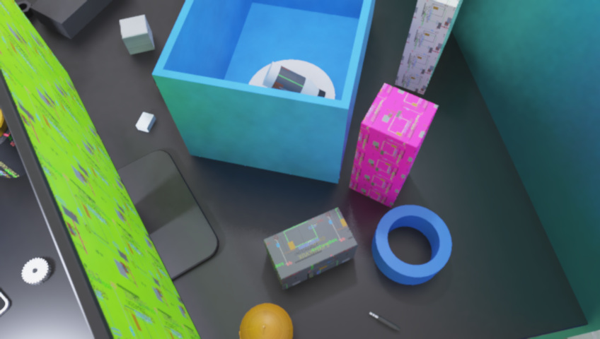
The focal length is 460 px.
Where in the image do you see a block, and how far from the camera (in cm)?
[146, 122], 81.4 cm

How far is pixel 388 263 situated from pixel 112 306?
0.442 metres

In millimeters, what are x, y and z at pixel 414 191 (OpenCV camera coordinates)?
(190, 37, 759)

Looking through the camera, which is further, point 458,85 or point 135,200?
point 458,85

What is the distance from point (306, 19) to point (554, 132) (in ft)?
1.676

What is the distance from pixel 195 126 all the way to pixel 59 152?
31.6 cm

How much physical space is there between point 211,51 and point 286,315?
444mm

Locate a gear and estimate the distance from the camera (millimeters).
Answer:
(32,269), 699 millimeters

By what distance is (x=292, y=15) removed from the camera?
93.5cm

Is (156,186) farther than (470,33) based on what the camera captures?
No

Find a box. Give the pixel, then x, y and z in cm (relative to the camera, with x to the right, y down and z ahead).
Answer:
(310, 248), at (1.5, 11.1, 64.9)

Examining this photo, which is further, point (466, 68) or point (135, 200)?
point (466, 68)

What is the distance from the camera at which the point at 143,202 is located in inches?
29.43

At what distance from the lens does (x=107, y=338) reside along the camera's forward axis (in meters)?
0.258

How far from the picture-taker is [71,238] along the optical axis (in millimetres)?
292

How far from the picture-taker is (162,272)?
0.576 m

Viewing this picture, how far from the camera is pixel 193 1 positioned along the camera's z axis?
0.660 metres

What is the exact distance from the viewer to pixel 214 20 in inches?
29.74

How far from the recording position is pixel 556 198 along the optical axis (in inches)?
26.83

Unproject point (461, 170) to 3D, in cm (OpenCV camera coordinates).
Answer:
(27.3, 0.2, 77.5)
